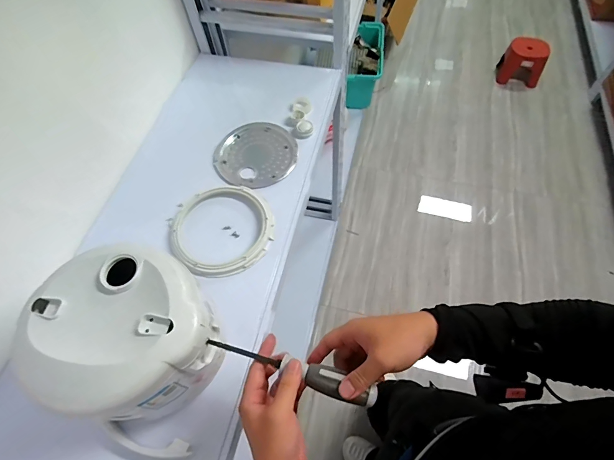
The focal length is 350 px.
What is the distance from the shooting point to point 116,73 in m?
0.741

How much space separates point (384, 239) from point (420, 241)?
17.7cm

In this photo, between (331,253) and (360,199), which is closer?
(331,253)

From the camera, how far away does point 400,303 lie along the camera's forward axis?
167.3 centimetres

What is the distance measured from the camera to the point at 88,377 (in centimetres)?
37.9

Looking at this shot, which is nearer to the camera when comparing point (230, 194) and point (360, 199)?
point (230, 194)

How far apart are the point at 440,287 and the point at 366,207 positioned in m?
0.550

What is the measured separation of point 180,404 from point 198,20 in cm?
91.5

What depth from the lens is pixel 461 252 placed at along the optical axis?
1.719 m

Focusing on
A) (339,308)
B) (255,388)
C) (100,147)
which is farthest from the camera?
(339,308)

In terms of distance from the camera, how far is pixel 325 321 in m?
1.561

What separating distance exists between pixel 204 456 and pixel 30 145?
2.037 feet

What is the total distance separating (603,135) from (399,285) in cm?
151.1

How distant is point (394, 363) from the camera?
367 millimetres

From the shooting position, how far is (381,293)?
167.6 cm

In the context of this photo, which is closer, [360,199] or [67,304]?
[67,304]

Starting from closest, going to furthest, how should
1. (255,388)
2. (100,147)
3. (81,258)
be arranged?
(255,388) < (81,258) < (100,147)

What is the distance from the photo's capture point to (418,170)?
6.658 feet

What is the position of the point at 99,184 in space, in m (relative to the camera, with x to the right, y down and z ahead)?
(-0.419, -0.092, 0.725)

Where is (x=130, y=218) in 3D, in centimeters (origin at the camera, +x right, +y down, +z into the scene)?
(-37.2, -2.4, 75.8)

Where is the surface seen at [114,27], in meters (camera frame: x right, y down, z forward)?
(-0.392, -0.414, 0.732)

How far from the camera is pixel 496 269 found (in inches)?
66.24

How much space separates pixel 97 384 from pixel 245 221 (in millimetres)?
392
